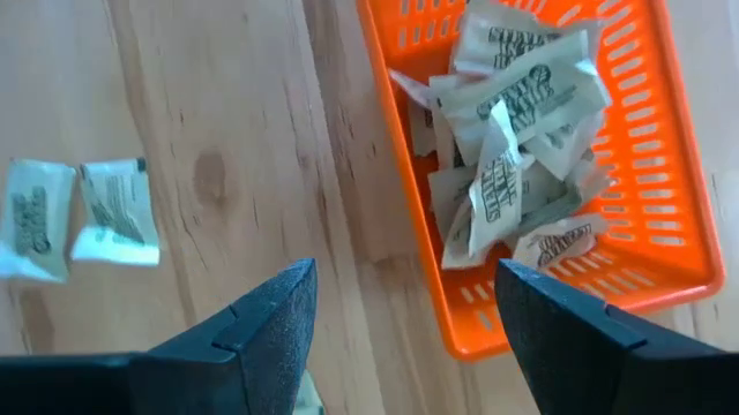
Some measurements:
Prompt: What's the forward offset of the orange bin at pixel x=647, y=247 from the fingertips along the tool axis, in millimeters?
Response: 58 millimeters.

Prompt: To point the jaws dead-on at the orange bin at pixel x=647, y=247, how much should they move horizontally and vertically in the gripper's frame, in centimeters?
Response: 11.4 centimeters to the right, then 2.0 centimeters down.

